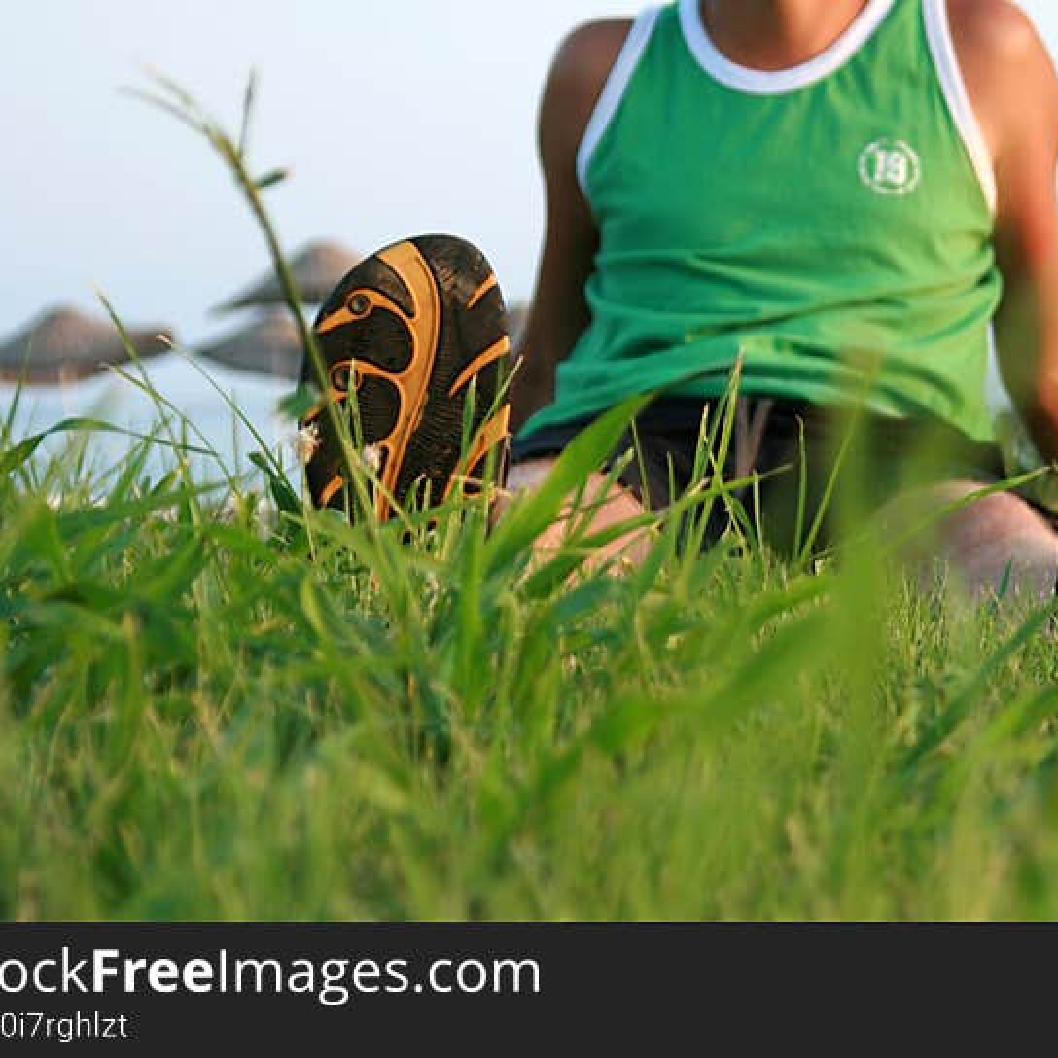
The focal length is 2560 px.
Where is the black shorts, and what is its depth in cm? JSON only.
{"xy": [784, 456], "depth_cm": 234.3}
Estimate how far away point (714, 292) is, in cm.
239.7
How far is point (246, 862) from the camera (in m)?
1.322
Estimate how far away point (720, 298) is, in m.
2.392
